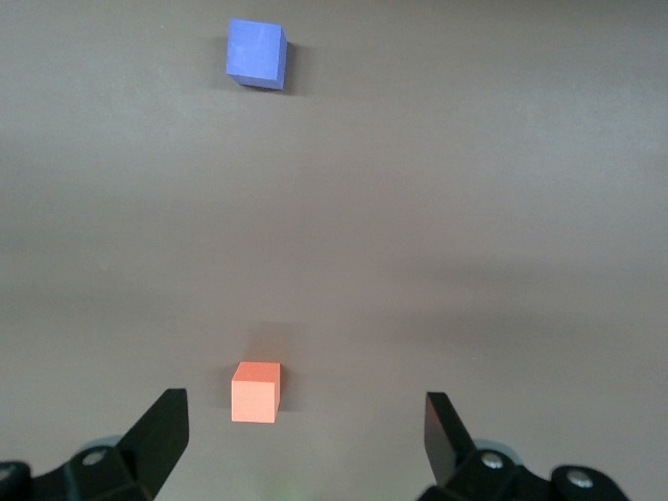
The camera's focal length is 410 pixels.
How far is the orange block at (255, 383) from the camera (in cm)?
56.0
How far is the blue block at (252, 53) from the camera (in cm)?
47.5
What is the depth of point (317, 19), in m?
0.51
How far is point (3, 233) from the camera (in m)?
0.56
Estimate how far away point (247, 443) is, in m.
0.64
